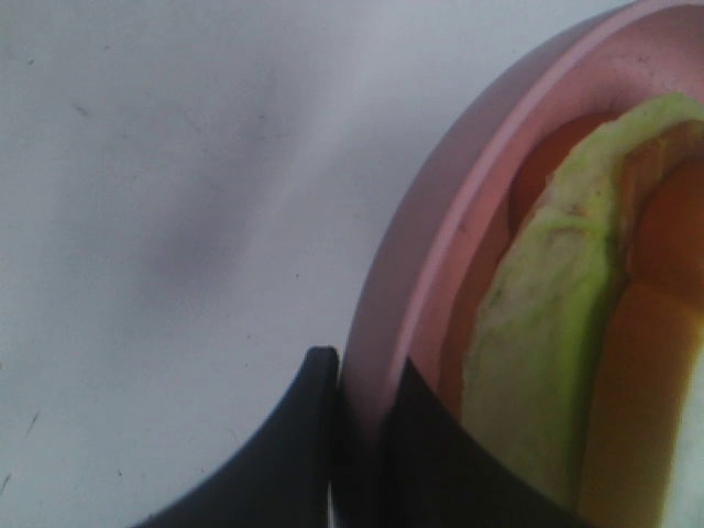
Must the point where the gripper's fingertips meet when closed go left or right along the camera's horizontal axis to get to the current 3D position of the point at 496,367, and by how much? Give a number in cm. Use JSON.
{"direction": "right", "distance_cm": 3.4}

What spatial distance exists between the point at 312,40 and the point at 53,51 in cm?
11.4

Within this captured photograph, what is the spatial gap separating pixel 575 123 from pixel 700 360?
0.198 feet

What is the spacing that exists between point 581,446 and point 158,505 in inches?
7.62

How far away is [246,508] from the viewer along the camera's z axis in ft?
0.205

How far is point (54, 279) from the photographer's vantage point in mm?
214

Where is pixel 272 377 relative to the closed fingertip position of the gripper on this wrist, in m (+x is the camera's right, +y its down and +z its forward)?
(-0.040, 0.035, 0.151)

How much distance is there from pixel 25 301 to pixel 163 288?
5.1 cm

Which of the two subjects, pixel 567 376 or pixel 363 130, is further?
pixel 363 130

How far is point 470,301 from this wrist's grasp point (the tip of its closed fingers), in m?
0.035

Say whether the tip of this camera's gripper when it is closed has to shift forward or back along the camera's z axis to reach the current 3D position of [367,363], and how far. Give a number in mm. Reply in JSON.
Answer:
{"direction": "back", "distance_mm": 24}

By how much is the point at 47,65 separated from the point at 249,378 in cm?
15.7

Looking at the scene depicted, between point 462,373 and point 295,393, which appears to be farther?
point 462,373

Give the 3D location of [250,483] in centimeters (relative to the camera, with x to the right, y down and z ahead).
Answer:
(-1.3, 3.0, 6.8)

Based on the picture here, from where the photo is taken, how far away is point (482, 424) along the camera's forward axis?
131mm

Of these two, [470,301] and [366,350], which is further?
[470,301]

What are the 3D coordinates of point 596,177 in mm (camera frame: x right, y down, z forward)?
(58, -15, 130)

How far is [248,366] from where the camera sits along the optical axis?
26.4 cm

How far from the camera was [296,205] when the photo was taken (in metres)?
0.271

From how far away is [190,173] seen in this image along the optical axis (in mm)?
240

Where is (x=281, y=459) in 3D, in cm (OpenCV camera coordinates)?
(-1.0, 2.9, 7.4)

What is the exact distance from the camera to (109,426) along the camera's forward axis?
0.755 feet

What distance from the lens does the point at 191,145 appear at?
0.240 metres

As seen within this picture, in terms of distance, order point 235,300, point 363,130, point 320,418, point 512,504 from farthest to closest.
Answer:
1. point 363,130
2. point 235,300
3. point 320,418
4. point 512,504

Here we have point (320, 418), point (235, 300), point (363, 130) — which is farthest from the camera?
point (363, 130)

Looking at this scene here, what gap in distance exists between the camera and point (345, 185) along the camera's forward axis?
0.287 metres

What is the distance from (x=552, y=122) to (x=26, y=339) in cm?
19.9
